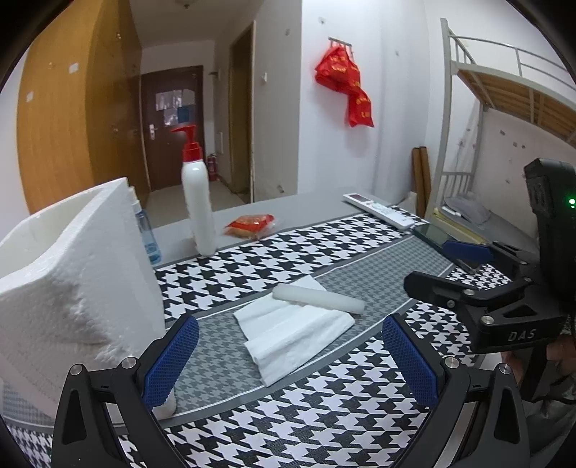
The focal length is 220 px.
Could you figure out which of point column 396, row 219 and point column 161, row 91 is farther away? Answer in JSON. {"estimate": "point column 161, row 91"}
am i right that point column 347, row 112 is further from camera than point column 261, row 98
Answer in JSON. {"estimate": false}
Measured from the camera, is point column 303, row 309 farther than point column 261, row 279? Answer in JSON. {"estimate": false}
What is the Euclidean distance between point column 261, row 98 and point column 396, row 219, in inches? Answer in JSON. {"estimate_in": 65.6}
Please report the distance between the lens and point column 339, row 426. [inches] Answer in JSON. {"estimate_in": 5.3}
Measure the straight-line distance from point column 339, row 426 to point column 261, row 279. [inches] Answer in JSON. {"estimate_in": 8.0}
